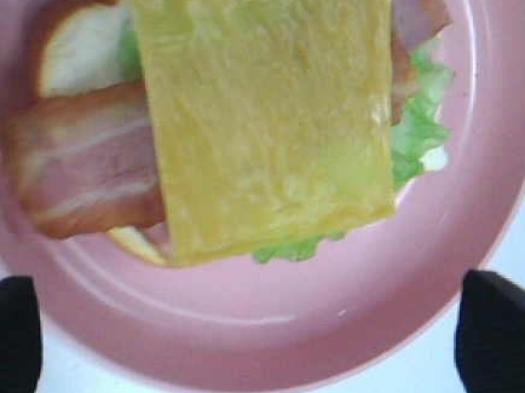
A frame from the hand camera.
the bacon at pixel (79, 155) width	1.8 inches
farthest of the plate at pixel (238, 327) and the bacon at pixel (79, 155)	the plate
Euclidean distance the bacon at pixel (79, 155) to the sandwich at pixel (238, 93)	2.0 inches
